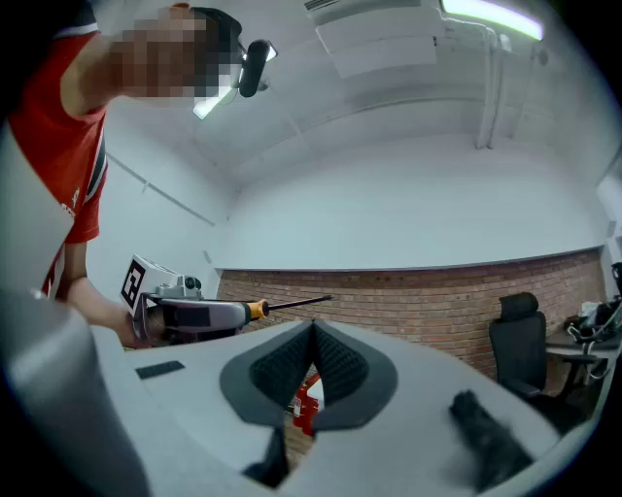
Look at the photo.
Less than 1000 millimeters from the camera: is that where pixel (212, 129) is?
no
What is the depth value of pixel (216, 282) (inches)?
It's roughly 82.8 inches from the lens.
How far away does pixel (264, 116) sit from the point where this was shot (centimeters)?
About 152.7 centimeters.
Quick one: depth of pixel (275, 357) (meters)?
It's 0.064 meters away.
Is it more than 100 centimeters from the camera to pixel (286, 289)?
yes
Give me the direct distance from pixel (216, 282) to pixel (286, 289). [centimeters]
Around 142.0 centimeters.
